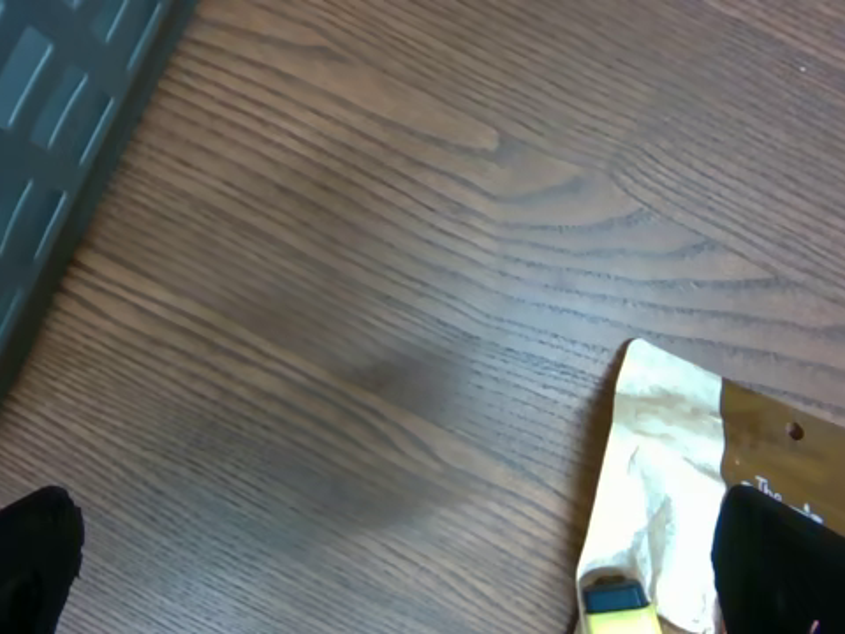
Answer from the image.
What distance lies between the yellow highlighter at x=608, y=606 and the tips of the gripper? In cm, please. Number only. 16.0
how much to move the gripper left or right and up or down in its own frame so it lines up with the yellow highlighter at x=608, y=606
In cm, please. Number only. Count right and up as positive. 8.3, -11.7
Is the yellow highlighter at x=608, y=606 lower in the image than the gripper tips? yes
